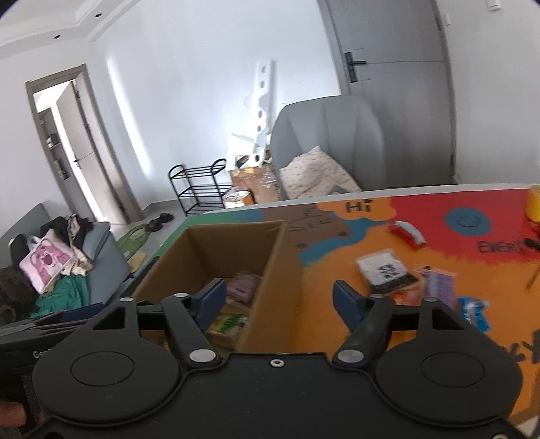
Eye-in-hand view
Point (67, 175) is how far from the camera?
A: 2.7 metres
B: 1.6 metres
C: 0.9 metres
A
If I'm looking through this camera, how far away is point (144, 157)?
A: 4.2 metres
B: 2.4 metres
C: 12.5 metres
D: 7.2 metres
B
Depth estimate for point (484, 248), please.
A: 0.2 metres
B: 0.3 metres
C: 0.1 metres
B
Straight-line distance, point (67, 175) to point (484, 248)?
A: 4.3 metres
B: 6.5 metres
A
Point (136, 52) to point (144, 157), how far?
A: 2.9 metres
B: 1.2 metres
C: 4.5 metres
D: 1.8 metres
B
